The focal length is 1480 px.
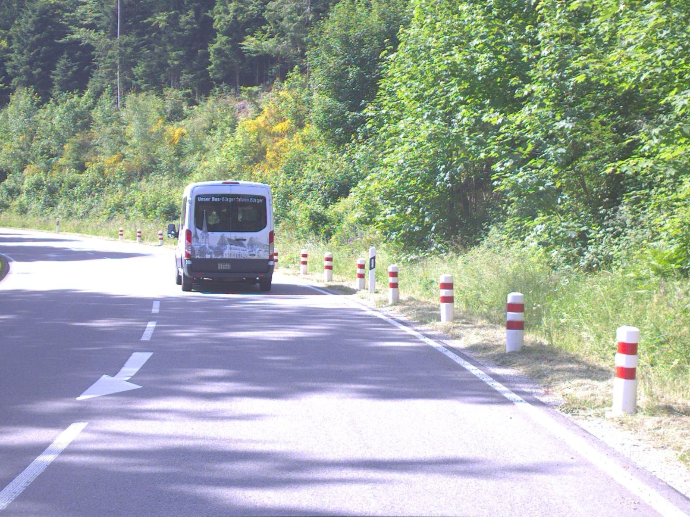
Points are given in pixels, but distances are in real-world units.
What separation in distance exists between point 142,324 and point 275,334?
9.24ft

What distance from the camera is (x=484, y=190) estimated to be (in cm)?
3760

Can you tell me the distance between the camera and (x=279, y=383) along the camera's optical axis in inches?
579

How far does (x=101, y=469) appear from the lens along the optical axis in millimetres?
9423

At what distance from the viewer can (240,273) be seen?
31683 millimetres

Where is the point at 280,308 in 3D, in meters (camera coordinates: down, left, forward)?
(0.90, 1.17, 26.62)

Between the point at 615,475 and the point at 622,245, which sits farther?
the point at 622,245

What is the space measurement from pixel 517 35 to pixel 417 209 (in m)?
6.57

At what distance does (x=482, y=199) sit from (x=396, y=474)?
1017 inches

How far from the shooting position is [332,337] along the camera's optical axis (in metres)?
20.5

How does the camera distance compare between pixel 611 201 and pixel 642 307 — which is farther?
pixel 611 201

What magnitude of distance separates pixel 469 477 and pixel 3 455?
3181 mm

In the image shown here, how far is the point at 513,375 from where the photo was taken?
15.5m

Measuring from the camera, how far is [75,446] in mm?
10401

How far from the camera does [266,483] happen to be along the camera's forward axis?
29.4 feet

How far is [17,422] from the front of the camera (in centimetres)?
1165

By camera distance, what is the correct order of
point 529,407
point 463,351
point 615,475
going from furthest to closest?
point 463,351 > point 529,407 > point 615,475

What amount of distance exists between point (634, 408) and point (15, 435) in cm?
494

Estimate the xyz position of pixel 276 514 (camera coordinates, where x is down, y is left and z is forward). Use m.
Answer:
(1.38, 0.37, 8.04)

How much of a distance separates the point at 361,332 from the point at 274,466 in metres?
11.8

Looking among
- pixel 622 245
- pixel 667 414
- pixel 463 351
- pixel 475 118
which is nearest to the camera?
pixel 667 414

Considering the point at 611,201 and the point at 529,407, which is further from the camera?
the point at 611,201

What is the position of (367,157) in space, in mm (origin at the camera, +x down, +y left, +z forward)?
(-4250, -940, 62582)
